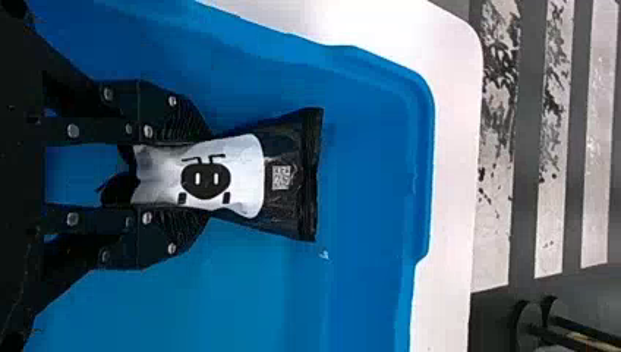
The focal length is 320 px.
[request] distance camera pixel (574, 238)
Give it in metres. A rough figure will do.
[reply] I'd say 2.3 metres.
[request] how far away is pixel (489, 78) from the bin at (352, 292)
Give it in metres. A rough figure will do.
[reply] I get 1.9 metres.
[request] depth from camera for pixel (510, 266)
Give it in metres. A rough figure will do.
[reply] 1.9 metres or so.
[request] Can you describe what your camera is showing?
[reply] My black gripper is holding a small black and white packet with a cartoon-like face on it over a blue plastic container, with a white surface and a striped grey area beyond.
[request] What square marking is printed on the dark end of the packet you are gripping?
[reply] A QR code
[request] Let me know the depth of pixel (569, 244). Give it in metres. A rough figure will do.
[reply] Pixel (569, 244) sits about 2.3 metres away.
